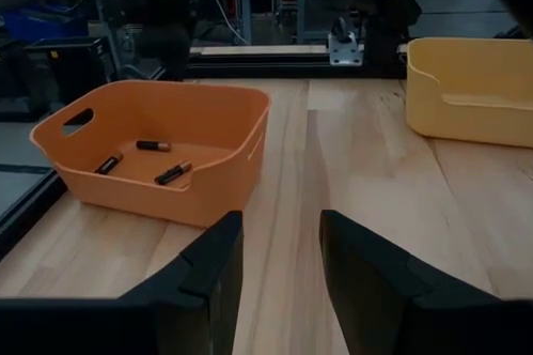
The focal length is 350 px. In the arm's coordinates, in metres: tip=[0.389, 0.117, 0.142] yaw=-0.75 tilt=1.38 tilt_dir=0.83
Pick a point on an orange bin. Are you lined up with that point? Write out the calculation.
Orange bin: at (159, 153)
Spot straight below the gripper: below the image
Error right in the image: about -0.121 m
Error up in the image: about 0.272 m
Image right, in the arm's axes = (cos(yaw), sin(yaw)) = (cos(-0.75), sin(-0.75)) = (0.732, -0.682)
Image up, in the arm's axes = (-sin(yaw), cos(yaw)) = (0.682, 0.732)
Move = error right * image right + error up * image up = -0.121 * (0.732, -0.682) + 0.272 * (0.682, 0.732) = (0.097, 0.282) m
Goal = tip + move = (0.389, 0.117) + (0.097, 0.282) = (0.486, 0.399) m
Distance to move = sqrt(0.097^2 + 0.282^2) = 0.298 m
Lined up (within 0.02 m)? 0.298 >= 0.02, so no
